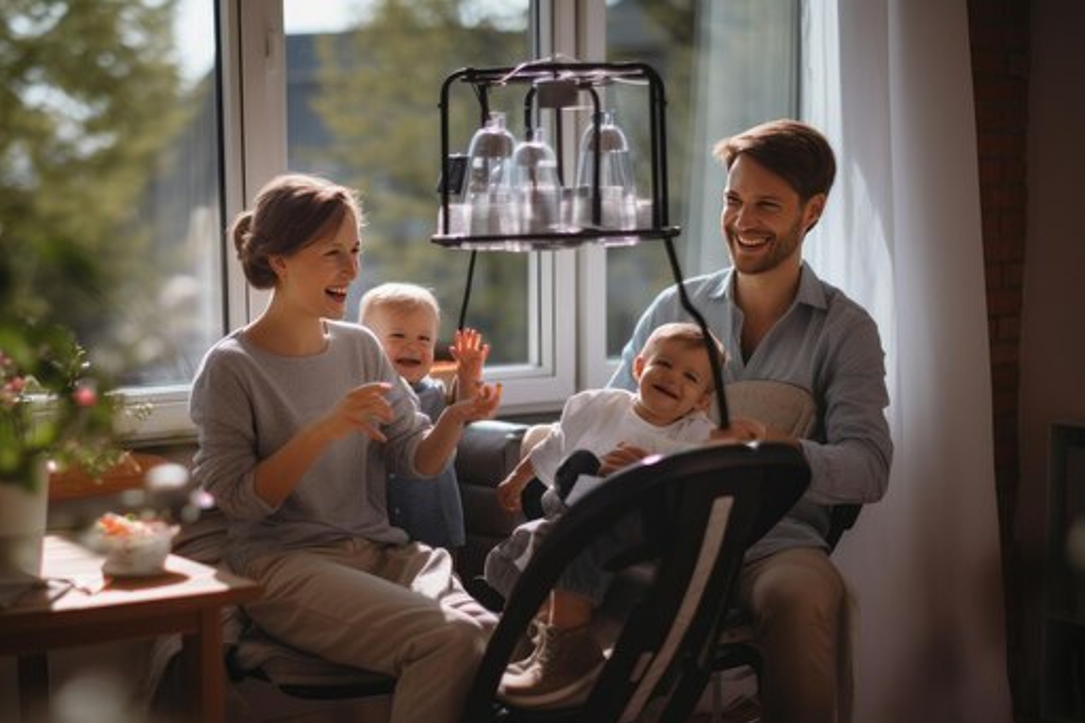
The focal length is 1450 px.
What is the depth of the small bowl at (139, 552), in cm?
208.6
